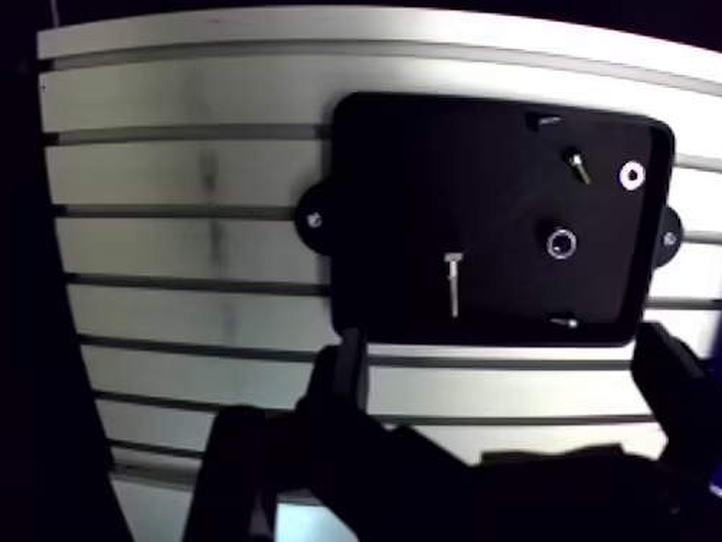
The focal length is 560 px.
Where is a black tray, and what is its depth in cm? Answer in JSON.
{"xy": [418, 173], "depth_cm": 31.4}
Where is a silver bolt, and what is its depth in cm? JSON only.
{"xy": [454, 284], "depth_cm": 33.0}
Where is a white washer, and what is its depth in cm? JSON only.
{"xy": [630, 175], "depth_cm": 31.5}
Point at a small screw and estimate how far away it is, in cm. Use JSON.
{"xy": [575, 163], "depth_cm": 30.5}
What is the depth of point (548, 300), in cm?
34.7
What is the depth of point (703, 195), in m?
0.32
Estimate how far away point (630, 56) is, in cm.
28.9
